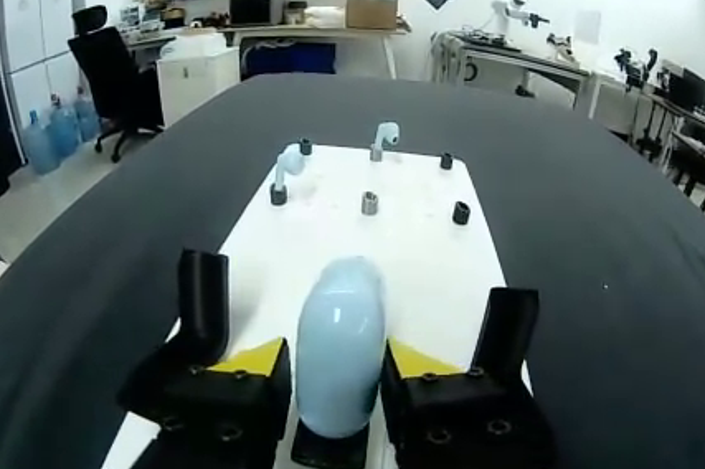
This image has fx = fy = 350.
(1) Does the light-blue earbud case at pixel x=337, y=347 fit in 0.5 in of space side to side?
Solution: nope
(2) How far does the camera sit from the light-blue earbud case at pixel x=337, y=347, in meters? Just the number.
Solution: 0.084
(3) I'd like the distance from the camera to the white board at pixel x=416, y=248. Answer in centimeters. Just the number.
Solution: 19.6
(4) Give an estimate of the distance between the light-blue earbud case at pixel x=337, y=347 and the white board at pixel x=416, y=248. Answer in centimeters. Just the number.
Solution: 12.1
